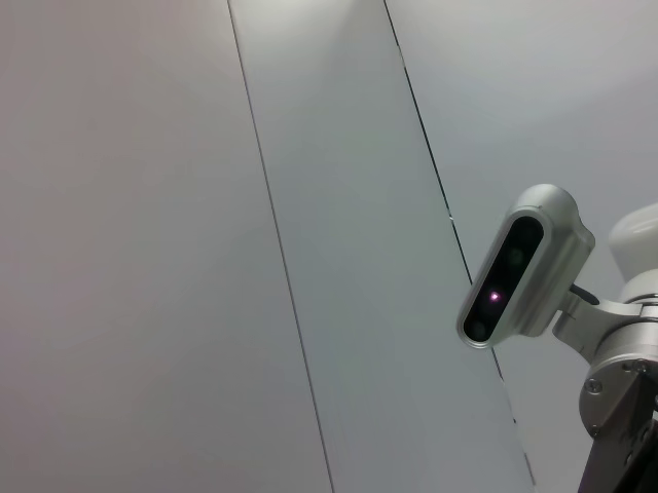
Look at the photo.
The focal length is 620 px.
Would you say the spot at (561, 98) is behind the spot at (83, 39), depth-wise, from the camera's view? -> Yes
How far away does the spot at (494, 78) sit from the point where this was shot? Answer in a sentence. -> The camera is 78.0 cm from the spot at (494, 78).
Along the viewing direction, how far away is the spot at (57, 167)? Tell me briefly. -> Maybe 51.6 cm.
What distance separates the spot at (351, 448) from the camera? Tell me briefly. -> About 63.5 cm.
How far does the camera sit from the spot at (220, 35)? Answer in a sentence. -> The depth is 70.1 cm.
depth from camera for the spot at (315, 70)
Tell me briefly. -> Maybe 77.2 cm.
